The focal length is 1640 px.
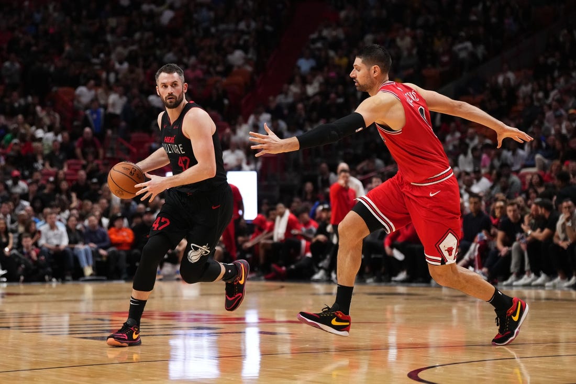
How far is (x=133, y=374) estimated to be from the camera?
8.88m

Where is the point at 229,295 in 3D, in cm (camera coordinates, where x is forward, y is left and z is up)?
(1385, 50, -88)

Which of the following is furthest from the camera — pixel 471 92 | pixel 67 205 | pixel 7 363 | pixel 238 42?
pixel 238 42

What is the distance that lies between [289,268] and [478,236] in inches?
225

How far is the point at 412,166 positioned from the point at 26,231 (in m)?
20.2

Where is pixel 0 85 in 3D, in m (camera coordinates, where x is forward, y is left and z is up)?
(46.12, 8.08, 3.01)

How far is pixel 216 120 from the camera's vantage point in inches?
1731

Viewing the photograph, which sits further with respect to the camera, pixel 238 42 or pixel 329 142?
pixel 238 42

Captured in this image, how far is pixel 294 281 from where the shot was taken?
1212 inches

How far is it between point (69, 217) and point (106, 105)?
13.0 meters

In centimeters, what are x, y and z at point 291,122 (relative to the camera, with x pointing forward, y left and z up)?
(4181, -10, 178)

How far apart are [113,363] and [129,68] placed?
3806cm

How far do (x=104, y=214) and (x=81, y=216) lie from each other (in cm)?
93

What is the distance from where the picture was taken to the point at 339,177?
26.8 m

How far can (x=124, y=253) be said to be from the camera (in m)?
32.1

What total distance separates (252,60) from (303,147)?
132ft

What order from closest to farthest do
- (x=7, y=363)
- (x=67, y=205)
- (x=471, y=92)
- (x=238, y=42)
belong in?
(x=7, y=363) < (x=67, y=205) < (x=471, y=92) < (x=238, y=42)

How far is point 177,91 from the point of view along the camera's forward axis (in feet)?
39.0

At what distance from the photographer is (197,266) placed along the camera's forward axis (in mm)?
12383

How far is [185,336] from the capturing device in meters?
12.7

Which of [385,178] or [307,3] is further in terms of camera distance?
[307,3]

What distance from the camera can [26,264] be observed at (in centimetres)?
3012

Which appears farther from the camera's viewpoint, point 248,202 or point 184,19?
point 184,19
